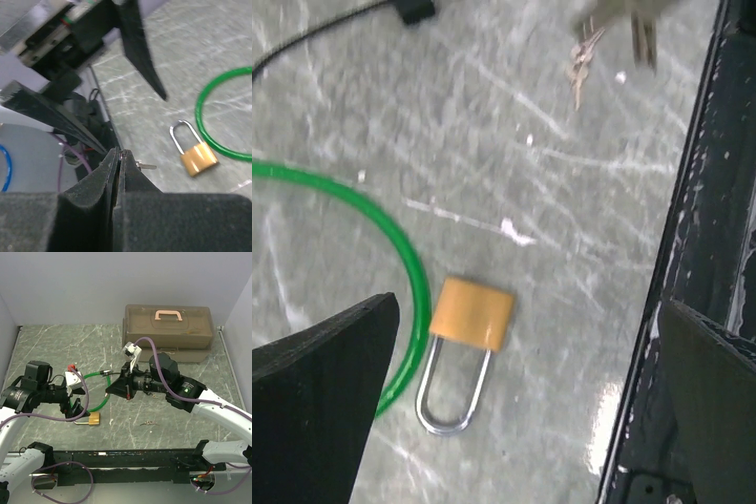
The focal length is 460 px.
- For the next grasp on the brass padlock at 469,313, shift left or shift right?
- left
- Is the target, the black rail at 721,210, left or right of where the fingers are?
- right
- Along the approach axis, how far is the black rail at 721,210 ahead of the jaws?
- ~20.4 cm
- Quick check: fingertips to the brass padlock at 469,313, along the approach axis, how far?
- ~10.1 cm
